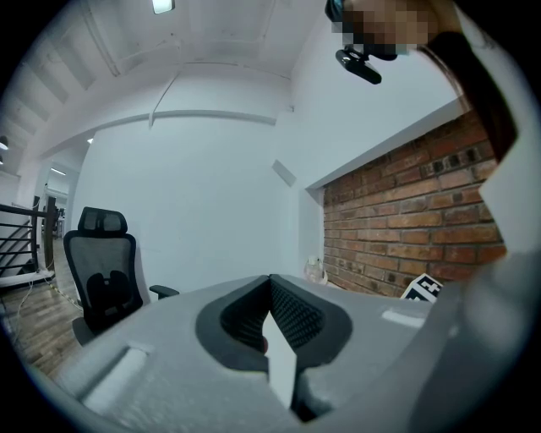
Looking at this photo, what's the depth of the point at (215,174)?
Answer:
90.5 cm.
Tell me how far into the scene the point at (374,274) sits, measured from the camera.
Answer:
46.7 cm.
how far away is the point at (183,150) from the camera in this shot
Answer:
85.7 cm.
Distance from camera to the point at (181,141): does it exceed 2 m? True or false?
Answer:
False.
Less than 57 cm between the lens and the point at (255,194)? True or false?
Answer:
False.
